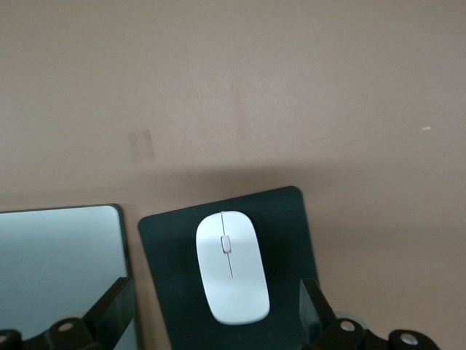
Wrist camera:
(1) Tell me how wide the mouse is.
a: 2.3 inches
b: 1.6 inches
Solution: a
(2) From the camera, how far is the mouse?
a: 10.5 inches
b: 36.3 inches
c: 19.5 inches
Solution: a
